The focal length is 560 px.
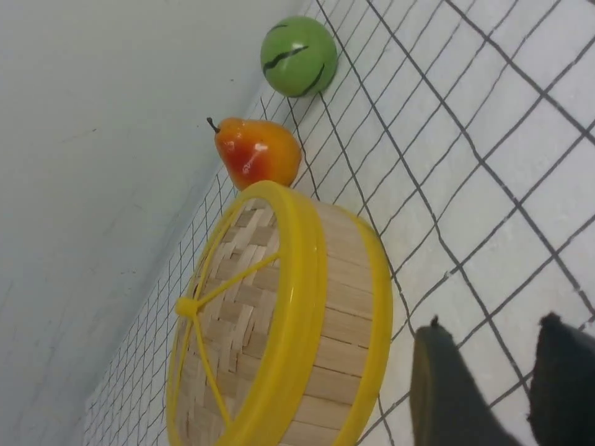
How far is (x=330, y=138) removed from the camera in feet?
1.692

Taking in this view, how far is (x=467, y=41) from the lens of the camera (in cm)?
38.3

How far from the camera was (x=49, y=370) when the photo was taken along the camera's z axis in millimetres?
873

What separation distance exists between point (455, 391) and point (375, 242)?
316 millimetres

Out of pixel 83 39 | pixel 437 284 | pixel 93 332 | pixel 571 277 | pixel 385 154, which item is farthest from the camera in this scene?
pixel 93 332

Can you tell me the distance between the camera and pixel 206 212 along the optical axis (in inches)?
29.30

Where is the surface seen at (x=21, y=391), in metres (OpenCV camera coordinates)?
(-0.441, 0.270, 0.875)

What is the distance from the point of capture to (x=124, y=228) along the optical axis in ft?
2.601

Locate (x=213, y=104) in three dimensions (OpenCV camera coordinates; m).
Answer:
(-0.112, -0.159, 0.745)

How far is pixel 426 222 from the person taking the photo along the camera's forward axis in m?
0.369

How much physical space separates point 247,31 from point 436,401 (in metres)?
0.690

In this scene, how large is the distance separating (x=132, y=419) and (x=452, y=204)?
0.561 meters

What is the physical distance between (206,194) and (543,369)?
2.258 feet

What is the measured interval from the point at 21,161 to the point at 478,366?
24.49 inches

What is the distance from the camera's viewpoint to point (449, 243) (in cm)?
34.6

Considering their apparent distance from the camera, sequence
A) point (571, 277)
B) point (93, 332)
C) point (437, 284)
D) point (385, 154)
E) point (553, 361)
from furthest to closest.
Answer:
1. point (93, 332)
2. point (385, 154)
3. point (437, 284)
4. point (571, 277)
5. point (553, 361)

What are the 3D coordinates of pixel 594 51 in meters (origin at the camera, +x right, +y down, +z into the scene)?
(0.148, -0.086, 0.293)

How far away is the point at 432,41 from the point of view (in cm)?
41.7

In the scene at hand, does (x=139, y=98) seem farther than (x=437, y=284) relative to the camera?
Yes

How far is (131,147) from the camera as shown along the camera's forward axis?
73.9 centimetres

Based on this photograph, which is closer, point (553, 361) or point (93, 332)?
point (553, 361)

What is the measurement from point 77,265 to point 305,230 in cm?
52.8

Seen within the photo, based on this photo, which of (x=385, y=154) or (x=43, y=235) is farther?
(x=43, y=235)
